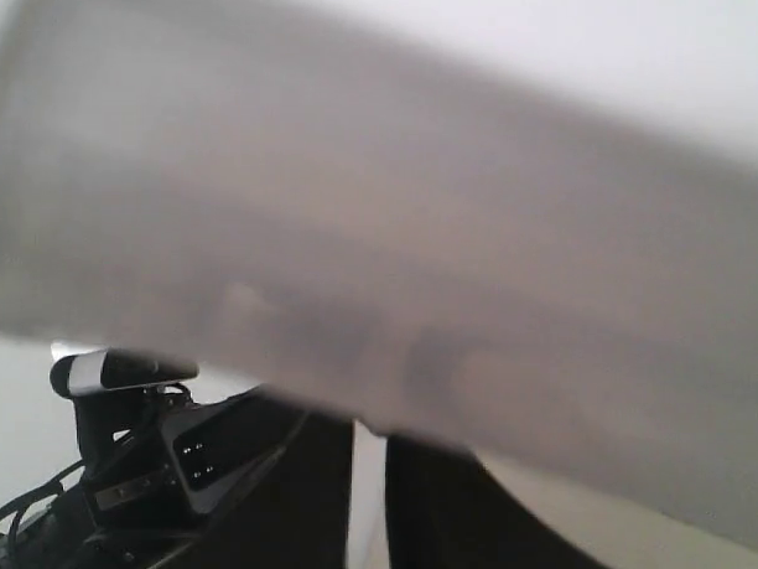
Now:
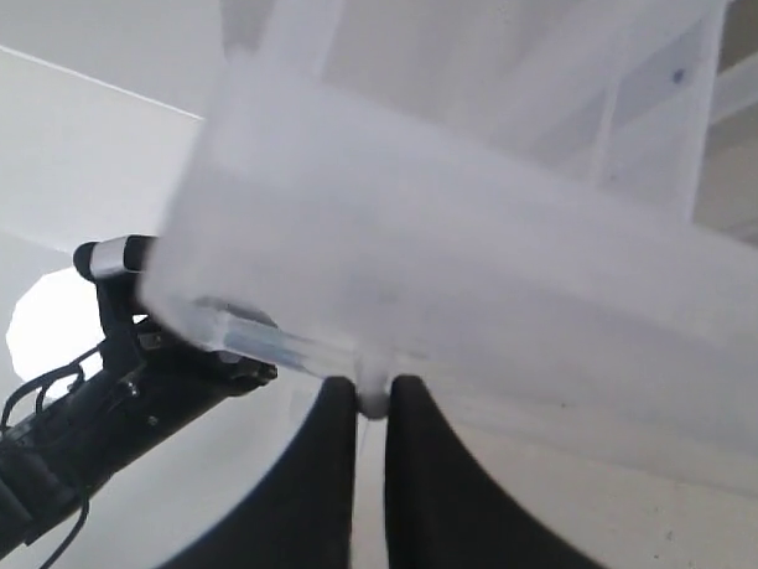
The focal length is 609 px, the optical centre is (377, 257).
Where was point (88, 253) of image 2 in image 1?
[66, 370]
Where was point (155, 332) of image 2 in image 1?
[117, 485]
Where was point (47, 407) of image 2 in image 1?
[24, 529]
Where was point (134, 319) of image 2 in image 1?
[114, 437]
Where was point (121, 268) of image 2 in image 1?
[99, 386]
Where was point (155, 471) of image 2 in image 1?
hidden
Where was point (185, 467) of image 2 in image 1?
hidden
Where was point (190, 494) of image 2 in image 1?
hidden
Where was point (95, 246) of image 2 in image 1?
[74, 361]
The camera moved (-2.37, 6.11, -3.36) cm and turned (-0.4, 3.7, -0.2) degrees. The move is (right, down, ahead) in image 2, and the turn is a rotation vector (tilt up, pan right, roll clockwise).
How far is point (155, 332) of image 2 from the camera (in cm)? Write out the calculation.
Match in image 1: (117, 485)
Lens distortion: small
Corrected for the turn = (117, 485) rotated by (0.4, -3.7, 0.2) degrees = (69, 486)
Parallax in y = 486 − 332 = 154 px
Pixels from centre = 486 − 257 = 229 px
Depth = (focal length × move down − pixels from centre × move ahead) ÷ parallax = (609 × 6.11 − 229 × (-3.36)) ÷ 154 = (3720.99 − (-769.44)) ÷ 154 = 4490.43 ÷ 154 = 29.2 cm
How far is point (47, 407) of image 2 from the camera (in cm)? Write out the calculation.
Match in image 1: (24, 529)
Lens distortion: small
Corrected for the turn = (24, 529) rotated by (0.4, -3.7, 0.2) degrees = (-30, 534)
Parallax in y = 534 − 407 = 127 px
Pixels from centre = 534 − 257 = 277 px
Depth = (focal length × move down − pixels from centre × move ahead) ÷ parallax = (609 × 6.11 − 277 × (-3.36)) ÷ 127 = (3720.99 − (-930.72)) ÷ 127 = 4651.71 ÷ 127 = 36.6 cm
